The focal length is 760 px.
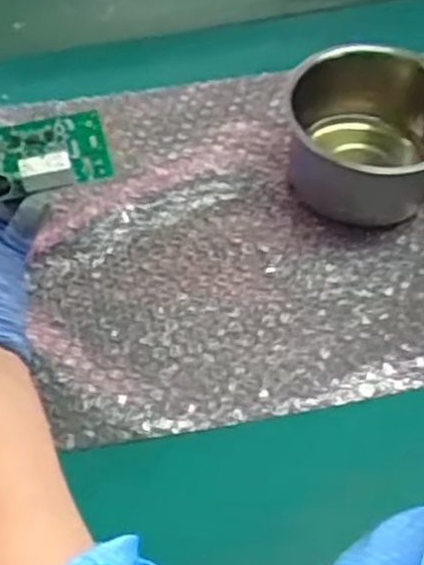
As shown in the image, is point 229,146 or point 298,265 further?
point 229,146

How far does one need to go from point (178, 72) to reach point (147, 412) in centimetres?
34.3

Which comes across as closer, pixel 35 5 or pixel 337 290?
pixel 337 290

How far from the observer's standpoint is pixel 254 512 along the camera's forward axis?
1.382ft

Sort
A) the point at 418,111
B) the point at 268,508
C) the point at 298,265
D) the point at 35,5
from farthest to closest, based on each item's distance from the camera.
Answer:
the point at 35,5 → the point at 418,111 → the point at 298,265 → the point at 268,508

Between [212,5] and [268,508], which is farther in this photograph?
[212,5]

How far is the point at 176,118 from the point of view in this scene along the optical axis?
607mm

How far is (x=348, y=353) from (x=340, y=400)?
3.5 cm

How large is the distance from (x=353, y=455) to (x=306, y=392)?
1.90 inches

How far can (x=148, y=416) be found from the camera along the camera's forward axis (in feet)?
1.47

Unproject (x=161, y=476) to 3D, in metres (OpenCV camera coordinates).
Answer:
(-0.029, 0.110, 0.427)

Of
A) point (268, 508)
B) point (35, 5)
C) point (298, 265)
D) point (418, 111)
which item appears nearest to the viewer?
point (268, 508)

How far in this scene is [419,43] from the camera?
73.6 centimetres

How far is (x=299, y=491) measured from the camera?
1.409 feet

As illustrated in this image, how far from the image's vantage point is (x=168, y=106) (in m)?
0.61

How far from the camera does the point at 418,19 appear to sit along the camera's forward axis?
0.74 m

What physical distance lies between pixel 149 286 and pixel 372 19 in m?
0.39

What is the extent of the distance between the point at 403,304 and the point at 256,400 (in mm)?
125

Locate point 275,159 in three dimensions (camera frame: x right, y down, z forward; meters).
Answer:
(0.049, -0.094, 0.585)

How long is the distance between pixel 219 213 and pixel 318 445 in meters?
0.19

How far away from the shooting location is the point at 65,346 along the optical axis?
1.547 ft

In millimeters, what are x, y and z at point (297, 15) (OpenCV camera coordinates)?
(80, -249, 720)

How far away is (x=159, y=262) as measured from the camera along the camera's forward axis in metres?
0.52
